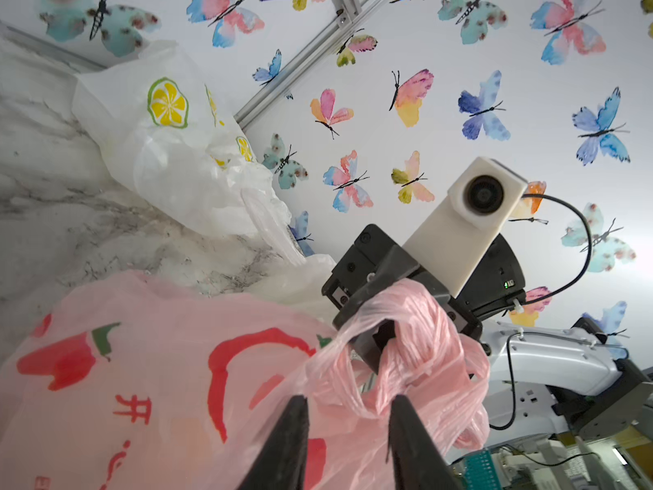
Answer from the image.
The spot at (394, 457) is at a depth of 85 mm.
The z-distance from the camera to the spot at (60, 48) is 432 mm.
The picture puts the spot at (475, 305) at a depth of 217 mm.
Of the pair the spot at (498, 105) and the spot at (42, 114), the one farther out is the spot at (498, 105).
